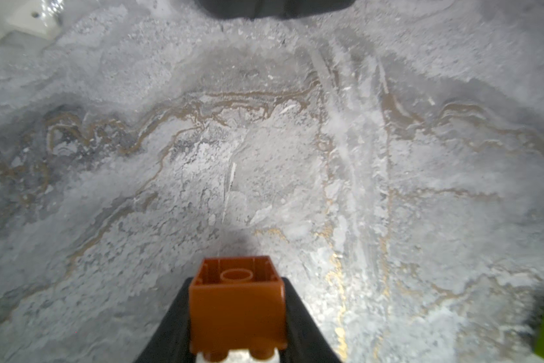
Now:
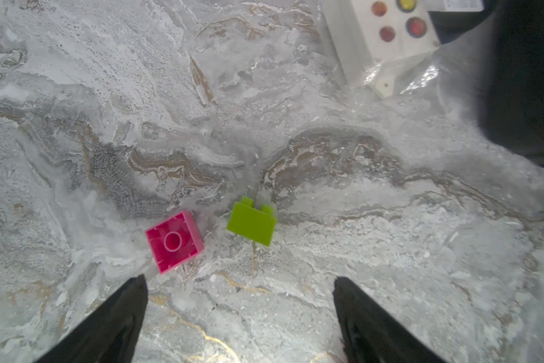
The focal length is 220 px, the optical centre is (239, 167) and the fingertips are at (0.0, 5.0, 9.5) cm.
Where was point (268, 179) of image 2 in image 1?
out of view
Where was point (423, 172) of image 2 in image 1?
[158, 112]
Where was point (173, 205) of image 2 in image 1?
out of view
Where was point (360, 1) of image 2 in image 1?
out of view
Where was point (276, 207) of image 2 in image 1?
out of view
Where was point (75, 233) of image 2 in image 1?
out of view
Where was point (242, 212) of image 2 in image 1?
out of view
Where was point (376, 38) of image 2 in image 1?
out of view
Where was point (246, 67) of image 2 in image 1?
out of view
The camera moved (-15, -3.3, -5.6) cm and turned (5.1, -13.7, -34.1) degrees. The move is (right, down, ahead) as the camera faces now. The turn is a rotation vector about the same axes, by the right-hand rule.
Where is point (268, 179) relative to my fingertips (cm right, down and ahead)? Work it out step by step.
In image 1: out of view, so can't triangulate
Depth ≈ 18.8 cm
Right of the camera = (x - centre x) * depth / focal length = (268 - 239) * 18.8 / 220 = 2.5 cm
Down from the camera = (y - centre y) * depth / focal length = (179 - 167) * 18.8 / 220 = 1.0 cm
From the fingertips = (right, down, depth) - fingertips = (2.5, 1.0, 18.8) - (0.0, 5.0, 9.5) = (2.5, -4.0, 9.3) cm
Between the fingers? no
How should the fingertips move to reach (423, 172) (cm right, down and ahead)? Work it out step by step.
In image 1: (158, 112)
Lens distortion: small
Corrected for the turn = (158, 112) rotated by (-5.1, 13.7, 34.1) degrees = (248, 114)
Disparity in x = 248 - 423 = -175 px
Pixels from centre = 248 - 239 = 9 px
Depth = (focal length * move right - pixels from centre * move ahead) / disparity = (220 * (-15) - 9 * (-5.6)) / (-175) = (-3300 - (-50.4)) / (-175) = -3249.6 / (-175) = 18.6 cm
Right of the camera = (x - centre x) * depth / focal length = (423 - 239) * 18.6 / 220 = 15.6 cm
Down from the camera = (y - centre y) * depth / focal length = (172 - 167) * 18.6 / 220 = 0.4 cm
From the fingertips = (right, down, depth) - fingertips = (15.6, 0.4, 18.6) - (0.0, 5.0, 9.5) = (15.6, -4.6, 9.1) cm
Between the fingers? no
